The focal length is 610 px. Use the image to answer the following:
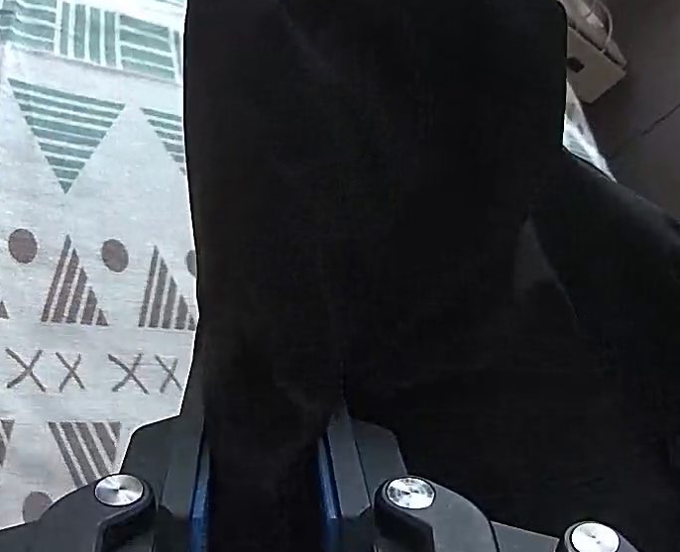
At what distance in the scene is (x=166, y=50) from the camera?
14.55 inches

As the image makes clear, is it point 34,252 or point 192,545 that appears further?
point 34,252

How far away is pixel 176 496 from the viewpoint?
8.2cm

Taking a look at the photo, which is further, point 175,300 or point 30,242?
point 175,300

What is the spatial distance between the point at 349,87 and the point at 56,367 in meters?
0.181

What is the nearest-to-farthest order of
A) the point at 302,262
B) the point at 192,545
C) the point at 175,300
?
1. the point at 192,545
2. the point at 302,262
3. the point at 175,300

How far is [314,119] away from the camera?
0.102 metres

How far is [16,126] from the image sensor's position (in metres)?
0.268

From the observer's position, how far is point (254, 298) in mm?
104

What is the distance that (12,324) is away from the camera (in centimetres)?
22.2

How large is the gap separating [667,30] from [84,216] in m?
1.751

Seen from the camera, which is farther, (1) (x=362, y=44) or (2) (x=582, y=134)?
(2) (x=582, y=134)

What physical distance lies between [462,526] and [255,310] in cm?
5.0

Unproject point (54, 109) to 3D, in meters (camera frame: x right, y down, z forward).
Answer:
(-0.150, -0.087, 0.287)

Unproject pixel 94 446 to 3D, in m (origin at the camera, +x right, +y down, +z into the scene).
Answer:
(-0.093, 0.069, 0.218)

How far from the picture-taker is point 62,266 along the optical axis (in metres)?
0.249

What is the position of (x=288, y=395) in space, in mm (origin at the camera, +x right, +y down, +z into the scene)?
(-8, 20, 101)

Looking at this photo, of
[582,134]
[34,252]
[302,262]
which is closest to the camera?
[302,262]

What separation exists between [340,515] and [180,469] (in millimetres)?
26

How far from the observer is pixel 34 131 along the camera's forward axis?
272 mm

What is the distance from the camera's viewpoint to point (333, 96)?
10.3 cm

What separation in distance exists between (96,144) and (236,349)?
23.1 centimetres
